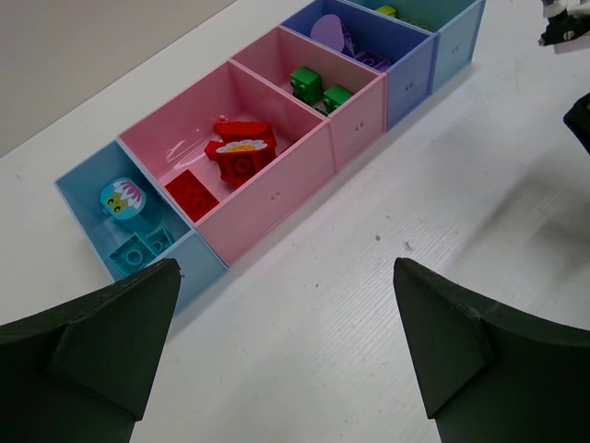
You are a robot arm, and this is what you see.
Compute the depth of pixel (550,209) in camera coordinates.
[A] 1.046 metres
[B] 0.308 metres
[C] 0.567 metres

[B]

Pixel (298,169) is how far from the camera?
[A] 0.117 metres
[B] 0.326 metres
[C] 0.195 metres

[B]

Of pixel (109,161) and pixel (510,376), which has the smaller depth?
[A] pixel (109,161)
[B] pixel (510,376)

[B]

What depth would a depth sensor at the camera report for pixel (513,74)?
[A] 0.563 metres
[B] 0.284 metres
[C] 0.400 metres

[C]

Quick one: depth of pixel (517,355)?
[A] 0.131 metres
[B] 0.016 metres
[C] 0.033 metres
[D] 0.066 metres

[D]

